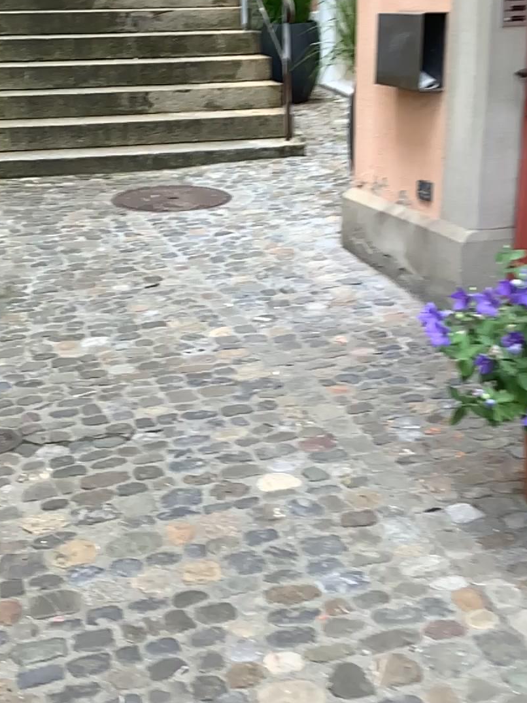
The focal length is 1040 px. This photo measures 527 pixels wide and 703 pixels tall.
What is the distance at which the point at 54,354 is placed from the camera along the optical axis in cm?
382

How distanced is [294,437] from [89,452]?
2.07 ft

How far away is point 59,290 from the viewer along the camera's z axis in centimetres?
448

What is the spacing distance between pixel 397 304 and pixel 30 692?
8.32 ft

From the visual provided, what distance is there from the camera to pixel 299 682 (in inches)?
86.9

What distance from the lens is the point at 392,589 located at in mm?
2506

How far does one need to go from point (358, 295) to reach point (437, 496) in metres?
1.64

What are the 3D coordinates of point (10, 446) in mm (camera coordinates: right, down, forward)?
(-773, 292, 3157)

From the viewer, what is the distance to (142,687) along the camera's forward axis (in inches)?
86.4

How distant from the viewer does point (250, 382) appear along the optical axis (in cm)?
357

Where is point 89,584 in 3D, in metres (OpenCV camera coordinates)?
(-0.43, 0.57, 2.53)

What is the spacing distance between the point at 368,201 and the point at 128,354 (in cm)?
148

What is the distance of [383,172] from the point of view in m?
4.57

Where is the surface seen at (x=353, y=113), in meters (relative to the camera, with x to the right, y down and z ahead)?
(0.40, -1.06, 4.66)

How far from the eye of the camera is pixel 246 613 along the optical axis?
2.42 metres

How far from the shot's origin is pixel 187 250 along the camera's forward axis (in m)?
4.96
